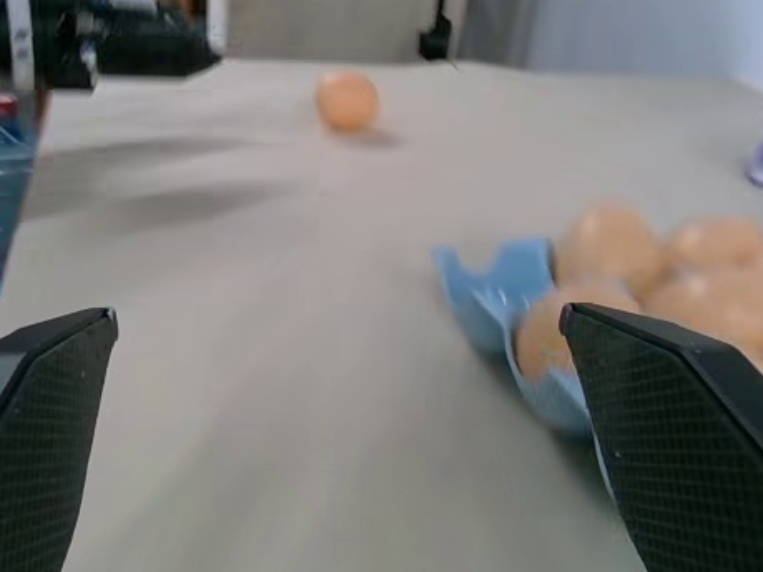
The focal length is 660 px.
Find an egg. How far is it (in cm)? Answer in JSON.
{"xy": [346, 98], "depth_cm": 48.2}
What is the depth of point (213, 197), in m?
0.368
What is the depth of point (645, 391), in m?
0.080
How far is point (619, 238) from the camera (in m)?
0.261
